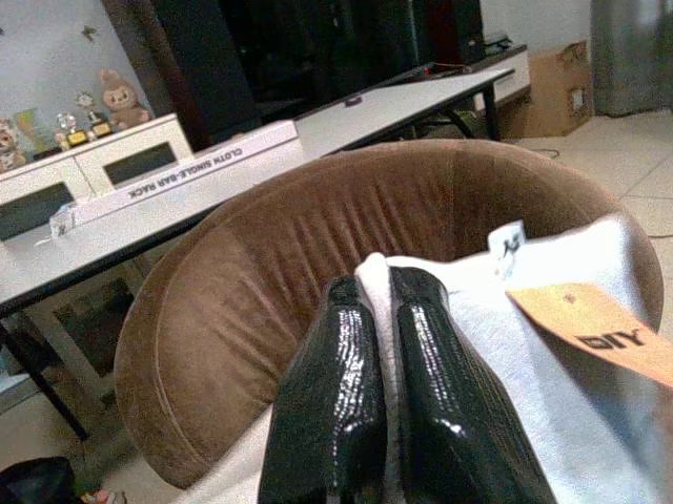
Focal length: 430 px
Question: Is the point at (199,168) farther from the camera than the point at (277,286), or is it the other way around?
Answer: point at (199,168)

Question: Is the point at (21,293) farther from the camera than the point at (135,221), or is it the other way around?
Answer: point at (135,221)

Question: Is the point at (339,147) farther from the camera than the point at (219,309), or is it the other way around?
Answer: point at (339,147)

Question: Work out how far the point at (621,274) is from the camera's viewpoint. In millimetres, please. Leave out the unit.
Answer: 154

